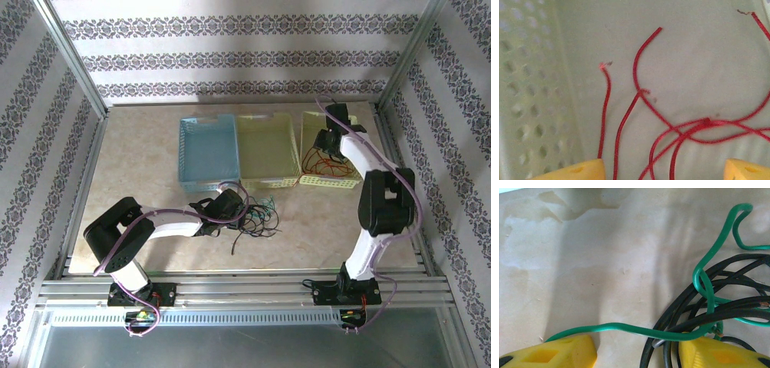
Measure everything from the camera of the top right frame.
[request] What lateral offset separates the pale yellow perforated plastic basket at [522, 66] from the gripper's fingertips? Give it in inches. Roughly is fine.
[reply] The sideways correction needed to align the end effector with the pale yellow perforated plastic basket at [522, 66] is 4in left.
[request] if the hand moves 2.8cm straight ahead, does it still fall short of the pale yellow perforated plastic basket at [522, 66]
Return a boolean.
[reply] True
